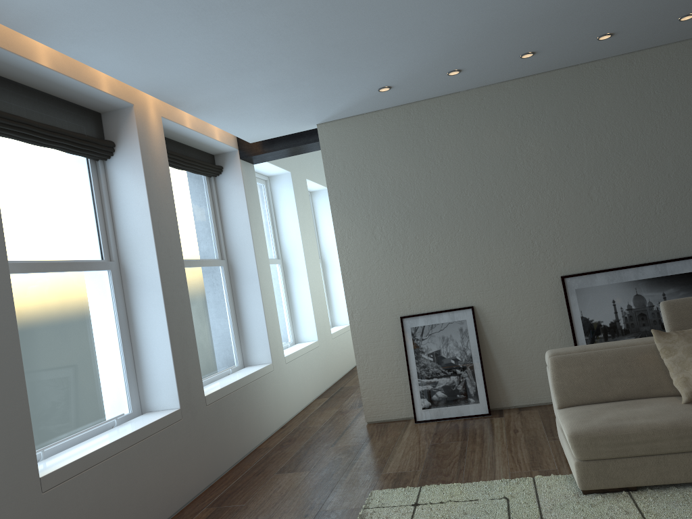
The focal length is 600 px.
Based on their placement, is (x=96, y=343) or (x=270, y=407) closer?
(x=96, y=343)

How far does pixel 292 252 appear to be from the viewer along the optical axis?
8194mm

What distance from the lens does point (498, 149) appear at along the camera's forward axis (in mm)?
5565

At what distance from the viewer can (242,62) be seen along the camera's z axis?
13.4 ft

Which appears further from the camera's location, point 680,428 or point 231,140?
point 231,140

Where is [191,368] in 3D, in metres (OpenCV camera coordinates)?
(-1.22, 0.86, 4.73)

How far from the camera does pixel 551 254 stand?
546cm

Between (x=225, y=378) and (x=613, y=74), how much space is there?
452cm

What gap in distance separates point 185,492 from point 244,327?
2318 millimetres

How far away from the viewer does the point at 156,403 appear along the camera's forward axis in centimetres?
453

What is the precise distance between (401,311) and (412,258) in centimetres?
53

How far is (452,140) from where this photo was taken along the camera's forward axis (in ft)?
18.6

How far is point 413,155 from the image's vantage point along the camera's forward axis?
5.75m

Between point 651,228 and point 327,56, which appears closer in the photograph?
point 327,56

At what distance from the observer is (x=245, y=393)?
562 centimetres

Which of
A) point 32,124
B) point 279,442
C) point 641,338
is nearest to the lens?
point 32,124

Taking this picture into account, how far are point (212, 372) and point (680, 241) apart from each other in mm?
4413

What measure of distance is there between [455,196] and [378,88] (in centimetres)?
126

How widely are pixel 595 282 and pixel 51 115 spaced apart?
15.0ft

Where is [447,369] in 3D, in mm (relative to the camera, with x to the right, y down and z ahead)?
(940, 1028, 5575)

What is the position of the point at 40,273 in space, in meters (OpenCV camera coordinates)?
(-1.93, 0.09, 3.79)

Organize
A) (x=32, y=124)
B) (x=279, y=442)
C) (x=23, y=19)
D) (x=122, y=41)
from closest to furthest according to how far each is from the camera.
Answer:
(x=23, y=19), (x=122, y=41), (x=32, y=124), (x=279, y=442)

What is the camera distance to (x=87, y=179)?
4461 mm
